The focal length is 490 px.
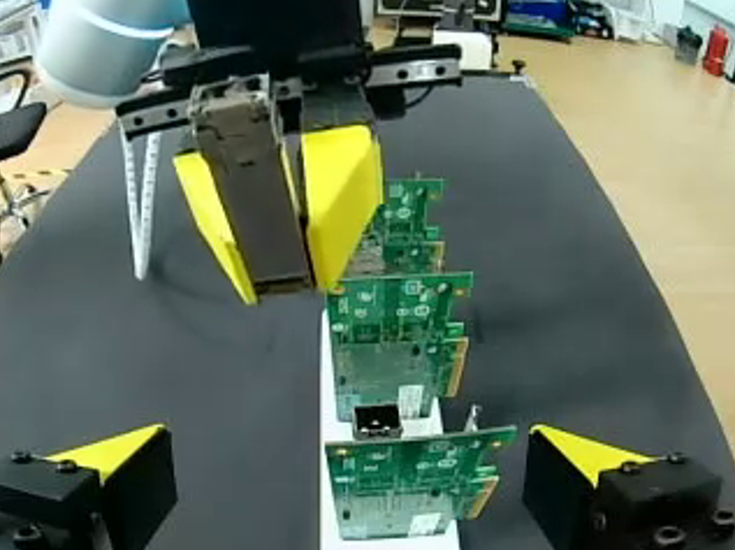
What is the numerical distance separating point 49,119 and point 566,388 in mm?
3365

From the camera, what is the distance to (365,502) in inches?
7.67

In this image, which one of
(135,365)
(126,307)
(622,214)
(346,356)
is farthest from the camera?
(622,214)

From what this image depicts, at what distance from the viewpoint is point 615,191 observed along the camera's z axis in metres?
1.853

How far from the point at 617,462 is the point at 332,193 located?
83 millimetres

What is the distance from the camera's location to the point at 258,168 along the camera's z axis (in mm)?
85

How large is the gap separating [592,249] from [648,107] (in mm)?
2719

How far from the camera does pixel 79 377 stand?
1.126ft

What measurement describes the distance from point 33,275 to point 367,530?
429mm

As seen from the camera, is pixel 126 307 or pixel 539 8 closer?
pixel 126 307

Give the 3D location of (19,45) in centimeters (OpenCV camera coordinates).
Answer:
(-336.2, -219.2, 346.2)

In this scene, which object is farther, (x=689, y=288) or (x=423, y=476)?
(x=689, y=288)

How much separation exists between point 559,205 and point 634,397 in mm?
239

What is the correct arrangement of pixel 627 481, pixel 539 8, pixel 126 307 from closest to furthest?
1. pixel 627 481
2. pixel 126 307
3. pixel 539 8

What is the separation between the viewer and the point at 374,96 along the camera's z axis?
0.186 meters

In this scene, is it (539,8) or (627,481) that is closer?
(627,481)

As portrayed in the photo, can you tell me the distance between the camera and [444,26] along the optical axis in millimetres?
2407

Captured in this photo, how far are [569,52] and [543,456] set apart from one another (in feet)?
12.523

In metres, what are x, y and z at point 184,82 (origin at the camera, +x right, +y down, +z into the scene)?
(-0.071, -0.075, 0.171)

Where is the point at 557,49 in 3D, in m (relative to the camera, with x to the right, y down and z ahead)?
(1.417, -1.672, 3.188)

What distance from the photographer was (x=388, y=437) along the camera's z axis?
0.514 feet

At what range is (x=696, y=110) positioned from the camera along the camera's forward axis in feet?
8.334

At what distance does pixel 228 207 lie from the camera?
9.1 cm
